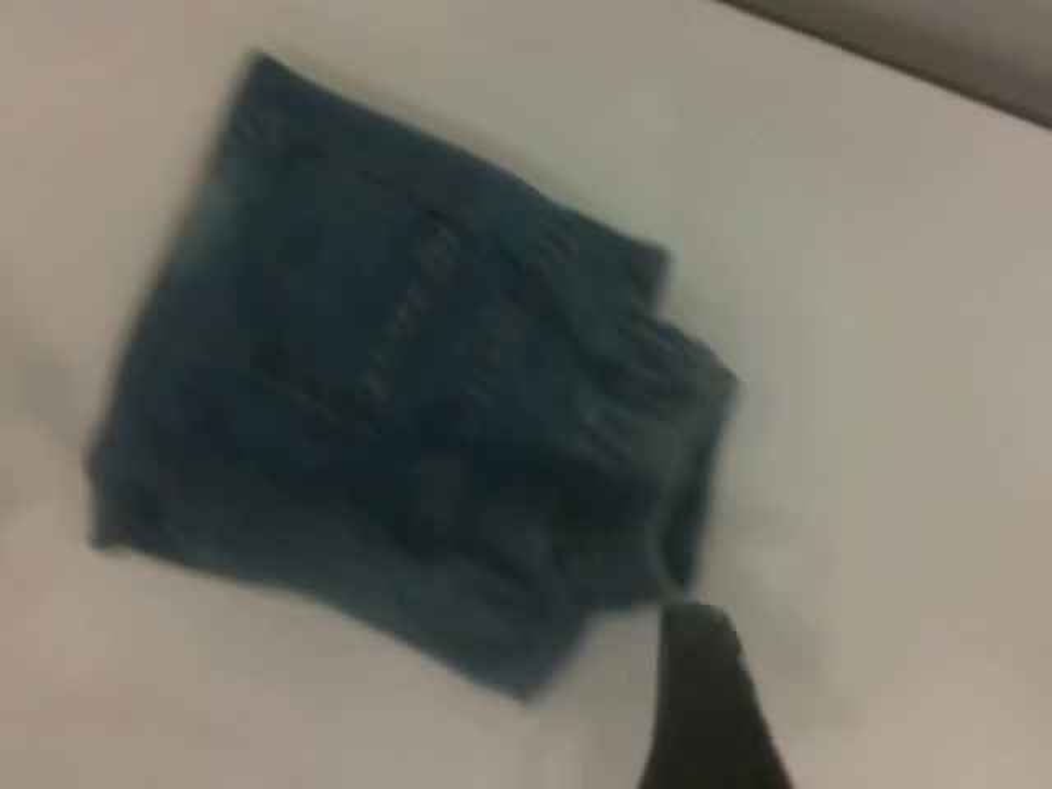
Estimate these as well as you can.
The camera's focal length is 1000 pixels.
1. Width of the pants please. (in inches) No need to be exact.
11 in
